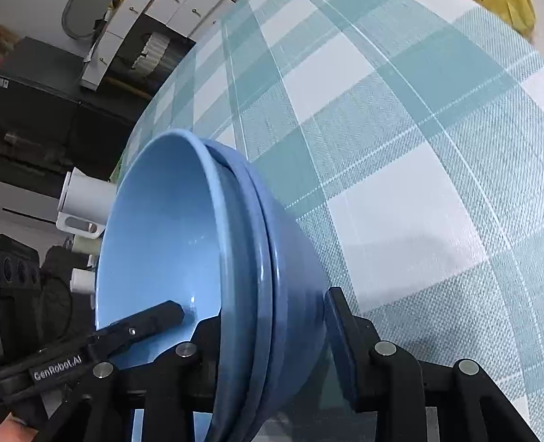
[request] Estimate the distance that separates the surface at (62, 129) and the surface at (43, 205). Round it. Say it as you would aloud.
[reply] One hundred eighteen centimetres
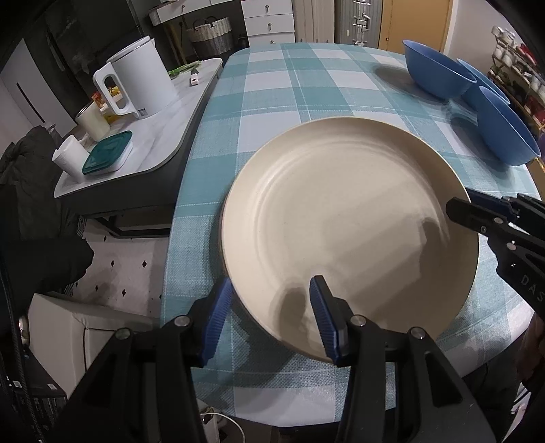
[request] Estimate the distance that separates the surface at (242, 136) and the surface at (101, 136). Round it. Say it as you would aloud.
[reply] Fifty-seven centimetres
